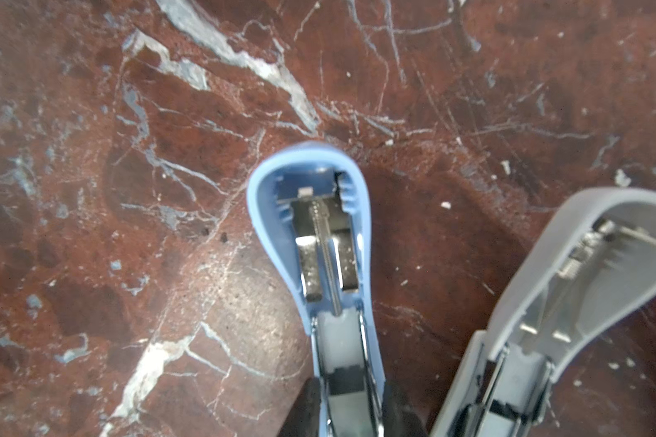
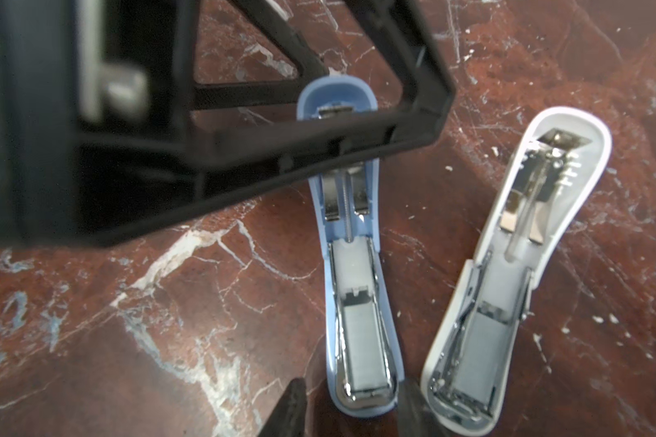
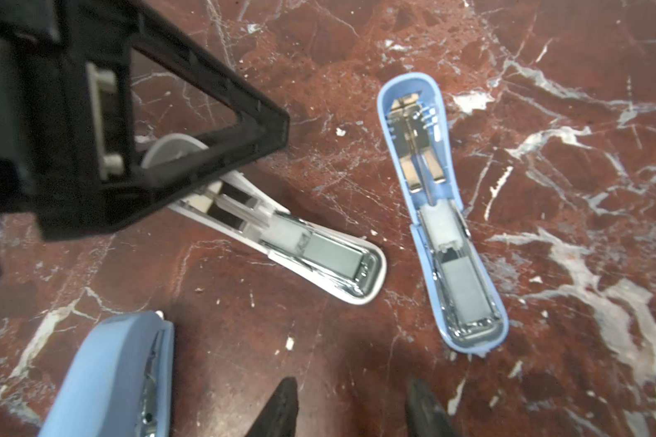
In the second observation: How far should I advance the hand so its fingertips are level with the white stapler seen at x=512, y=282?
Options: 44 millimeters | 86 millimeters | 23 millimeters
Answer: 23 millimeters
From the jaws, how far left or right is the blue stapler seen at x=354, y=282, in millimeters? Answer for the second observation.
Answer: Right: 4 millimeters.
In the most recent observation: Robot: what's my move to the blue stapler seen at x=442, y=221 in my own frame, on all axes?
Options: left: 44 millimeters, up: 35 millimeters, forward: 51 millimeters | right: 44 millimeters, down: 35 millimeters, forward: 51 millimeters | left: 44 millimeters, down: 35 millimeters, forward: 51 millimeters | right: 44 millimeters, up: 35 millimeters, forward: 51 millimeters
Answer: right: 44 millimeters, up: 35 millimeters, forward: 51 millimeters
